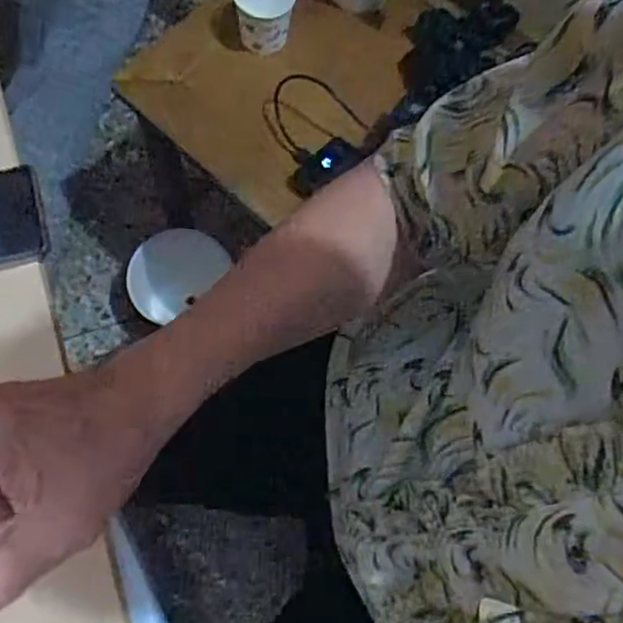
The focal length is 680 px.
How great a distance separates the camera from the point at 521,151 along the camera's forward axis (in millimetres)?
333

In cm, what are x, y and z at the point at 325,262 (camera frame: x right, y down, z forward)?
(0.7, -2.8, 38.0)

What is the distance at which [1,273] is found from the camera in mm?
478

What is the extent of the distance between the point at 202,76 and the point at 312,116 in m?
0.143

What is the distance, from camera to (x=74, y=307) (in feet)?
3.763

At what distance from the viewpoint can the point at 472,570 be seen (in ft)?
1.211

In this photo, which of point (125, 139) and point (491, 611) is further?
point (125, 139)

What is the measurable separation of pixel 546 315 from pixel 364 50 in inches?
25.62

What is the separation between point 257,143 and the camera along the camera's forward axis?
31.23 inches

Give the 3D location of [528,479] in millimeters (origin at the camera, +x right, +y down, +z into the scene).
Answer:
(99, 77, 327)

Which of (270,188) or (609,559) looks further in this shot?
(270,188)

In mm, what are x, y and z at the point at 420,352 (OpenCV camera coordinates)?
(74, 27, 474)

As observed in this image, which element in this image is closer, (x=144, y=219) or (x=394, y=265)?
(x=394, y=265)

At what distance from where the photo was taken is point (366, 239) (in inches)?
15.40

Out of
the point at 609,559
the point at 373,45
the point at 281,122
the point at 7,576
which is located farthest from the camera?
the point at 373,45

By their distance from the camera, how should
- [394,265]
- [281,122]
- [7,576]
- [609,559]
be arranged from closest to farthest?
[7,576] < [609,559] < [394,265] < [281,122]

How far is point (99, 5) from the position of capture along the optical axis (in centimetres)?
124.3

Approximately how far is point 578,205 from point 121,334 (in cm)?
97.4

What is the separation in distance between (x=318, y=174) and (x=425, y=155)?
361 mm

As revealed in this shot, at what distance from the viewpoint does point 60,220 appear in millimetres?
1152

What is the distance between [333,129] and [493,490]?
54.6 centimetres

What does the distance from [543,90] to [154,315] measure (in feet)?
2.918

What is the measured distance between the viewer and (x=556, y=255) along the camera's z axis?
0.988 feet
